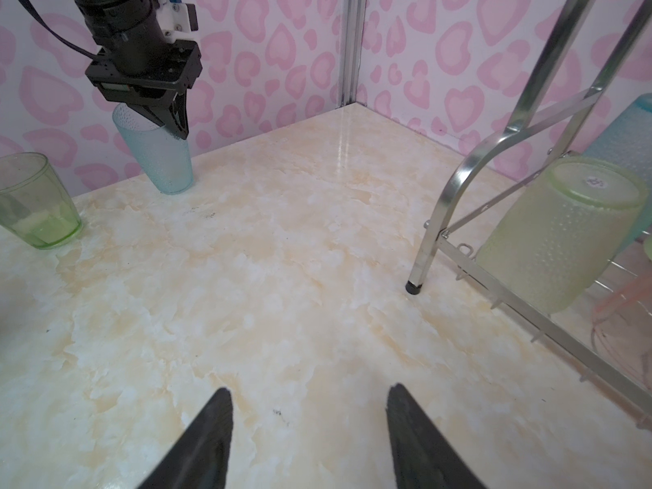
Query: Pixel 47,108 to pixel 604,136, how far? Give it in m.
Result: around 0.694 m
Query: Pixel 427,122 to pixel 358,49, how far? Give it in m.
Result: around 0.233 m
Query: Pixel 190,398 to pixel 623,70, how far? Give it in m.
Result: around 0.590 m
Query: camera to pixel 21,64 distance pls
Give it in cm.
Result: around 35.4 cm
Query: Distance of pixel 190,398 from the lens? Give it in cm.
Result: around 23.0 cm
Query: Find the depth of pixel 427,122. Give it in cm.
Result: around 58.0 cm
